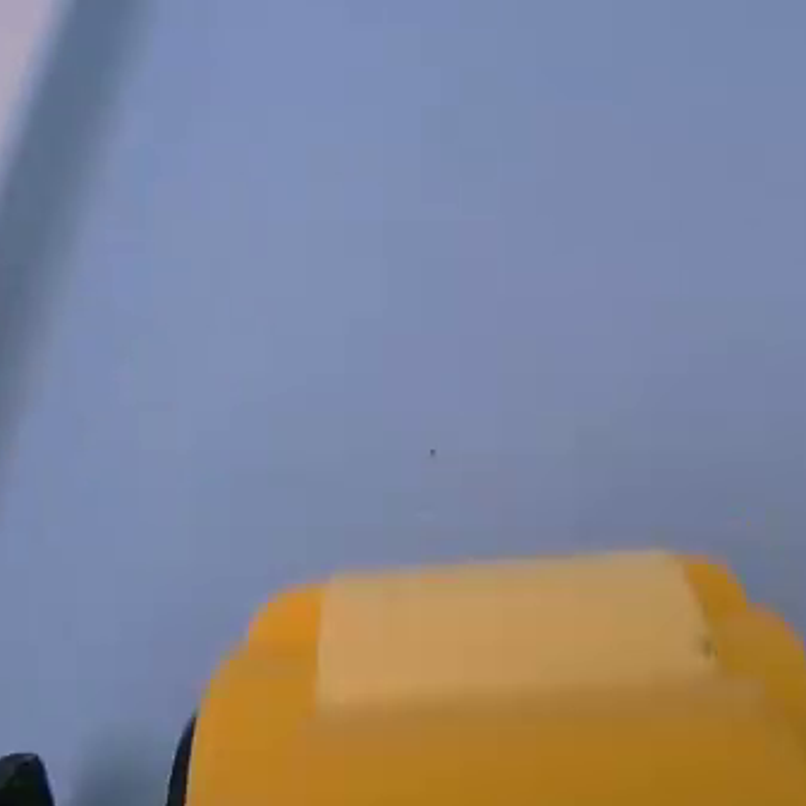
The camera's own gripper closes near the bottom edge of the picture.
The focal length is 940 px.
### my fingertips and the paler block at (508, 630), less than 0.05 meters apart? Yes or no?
yes

